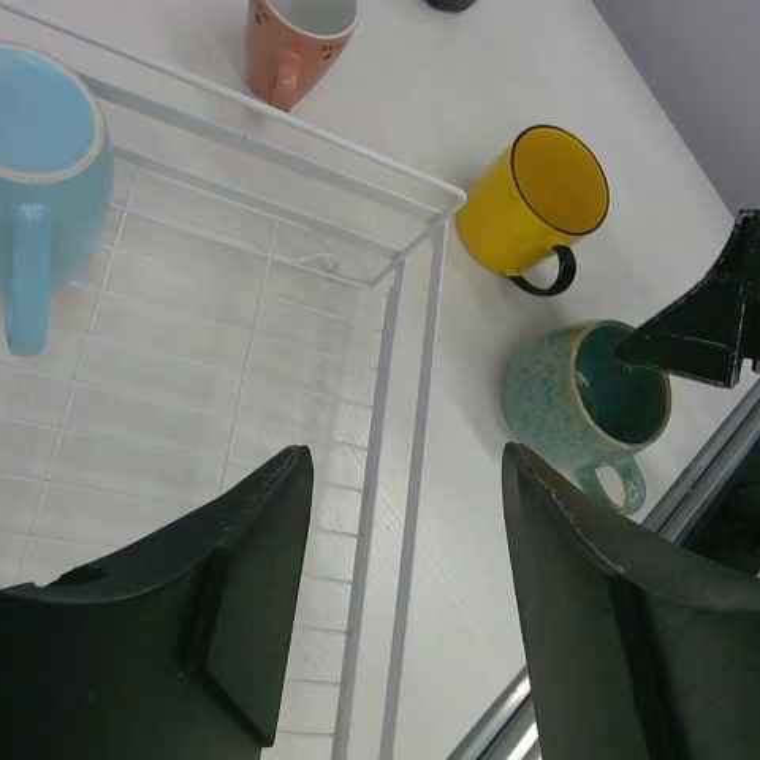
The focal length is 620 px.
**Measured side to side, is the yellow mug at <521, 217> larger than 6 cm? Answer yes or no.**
Yes

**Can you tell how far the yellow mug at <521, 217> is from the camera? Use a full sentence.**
Measured from the camera, the yellow mug at <521, 217> is 43.4 cm away.

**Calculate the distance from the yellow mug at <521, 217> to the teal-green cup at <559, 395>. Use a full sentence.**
From the yellow mug at <521, 217> to the teal-green cup at <559, 395> it is 12.7 cm.

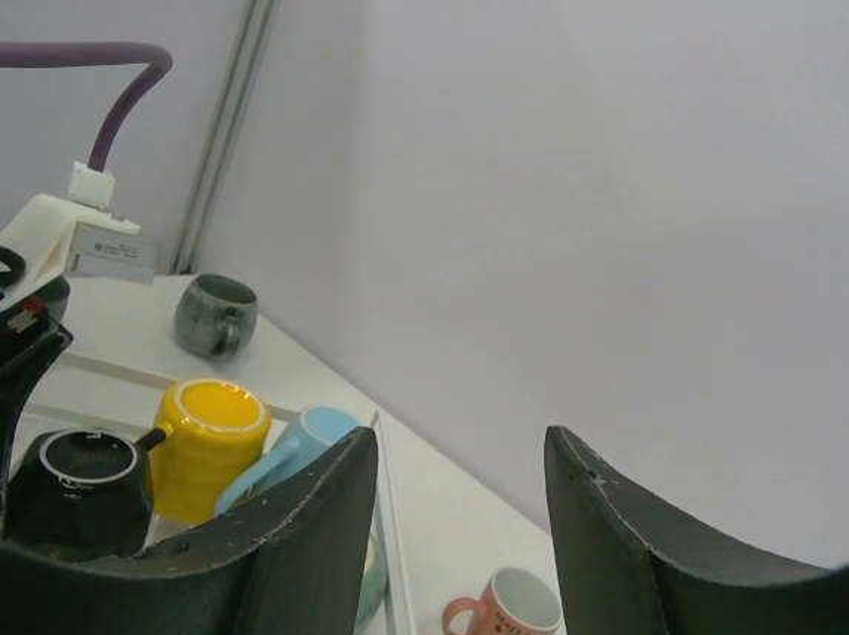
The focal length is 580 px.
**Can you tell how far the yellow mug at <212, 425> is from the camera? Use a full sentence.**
Measured from the camera, the yellow mug at <212, 425> is 42.7 cm away.

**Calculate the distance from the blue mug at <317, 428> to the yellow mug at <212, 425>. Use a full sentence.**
From the blue mug at <317, 428> to the yellow mug at <212, 425> it is 7.6 cm.

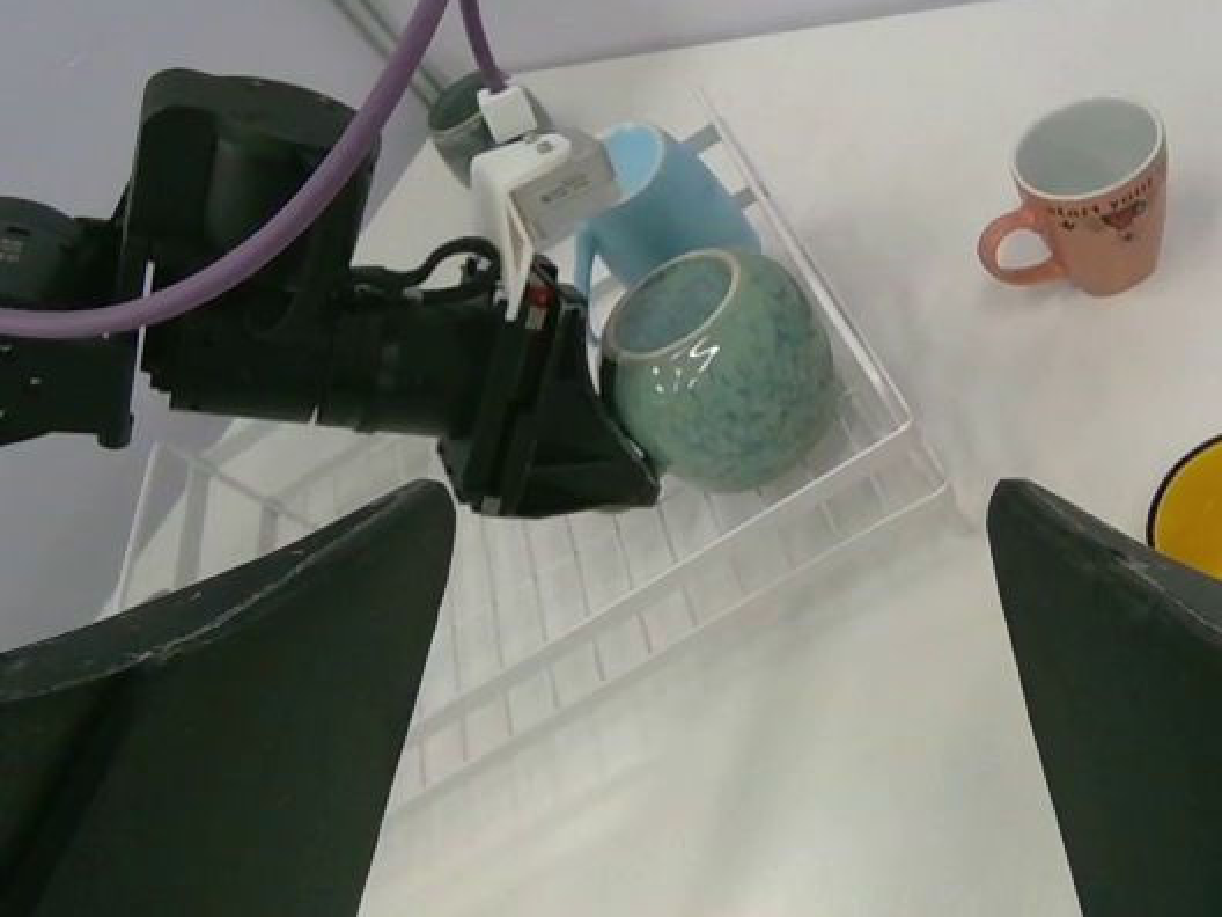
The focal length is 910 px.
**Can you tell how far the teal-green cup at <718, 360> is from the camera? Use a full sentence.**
Measured from the camera, the teal-green cup at <718, 360> is 37.3 cm away.

